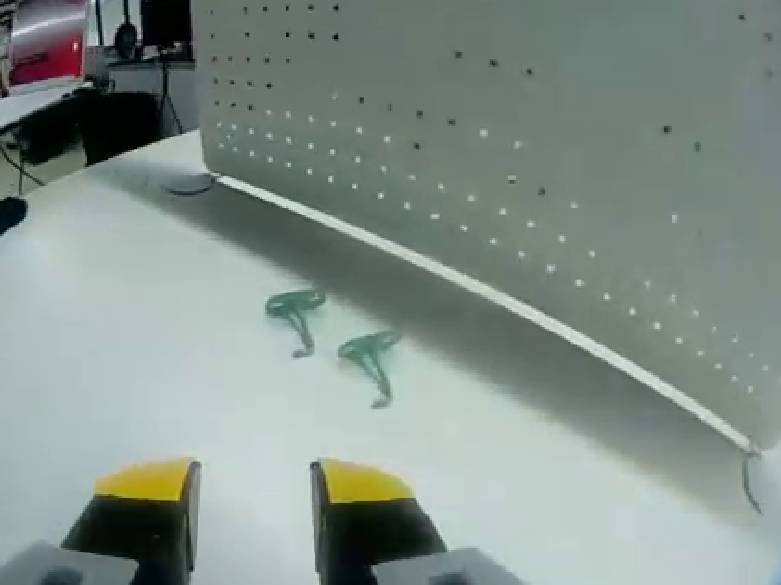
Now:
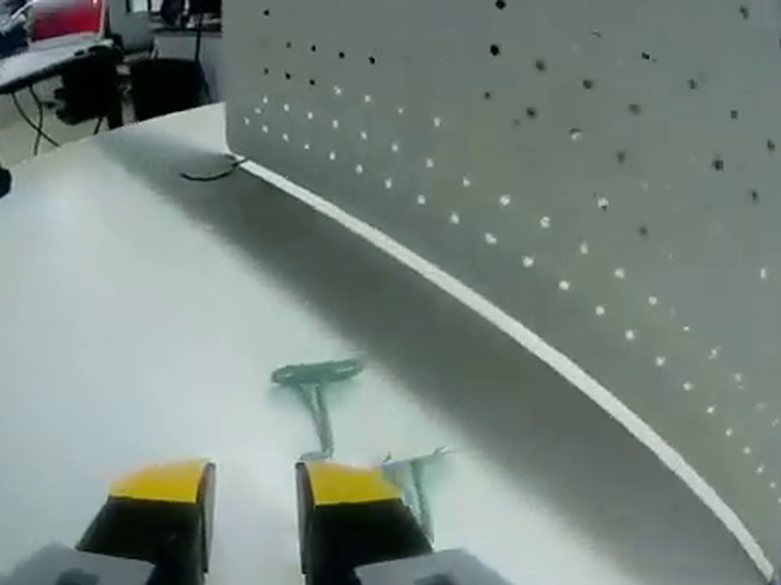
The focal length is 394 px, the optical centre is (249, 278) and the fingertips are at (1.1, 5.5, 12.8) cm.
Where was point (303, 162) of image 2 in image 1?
[273, 174]
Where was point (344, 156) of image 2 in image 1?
[307, 167]
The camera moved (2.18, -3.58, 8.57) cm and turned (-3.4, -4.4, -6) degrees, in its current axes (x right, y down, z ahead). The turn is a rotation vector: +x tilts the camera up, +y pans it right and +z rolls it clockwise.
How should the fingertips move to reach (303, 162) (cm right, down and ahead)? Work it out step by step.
Same point in image 1: (273, 174)
Lens distortion: too large to triangulate
Estimated depth ~ 30.1 cm
Right of the camera ~ 4.3 cm
Down from the camera ~ -9.2 cm
Offset = (right, down, depth) - fingertips = (4.3, -9.2, 30.1) - (1.1, 5.5, 12.8) = (3.2, -14.7, 17.3) cm
Between the fingers? no
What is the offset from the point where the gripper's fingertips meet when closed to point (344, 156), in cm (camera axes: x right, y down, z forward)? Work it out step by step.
Same point in image 1: (307, 167)
Lens distortion: small
Corrected for the turn = (307, 167) rotated by (3.4, 4.4, 6) degrees = (353, 148)
Disparity in x = 353 - 344 = 9 px, too small to triangulate
Estimated depth ~ 26.4 cm
Right of the camera ~ 6.7 cm
Down from the camera ~ -8.6 cm
Offset = (right, down, depth) - fingertips = (6.7, -8.6, 26.4) - (1.1, 5.5, 12.8) = (5.6, -14.1, 13.6) cm
Between the fingers? no
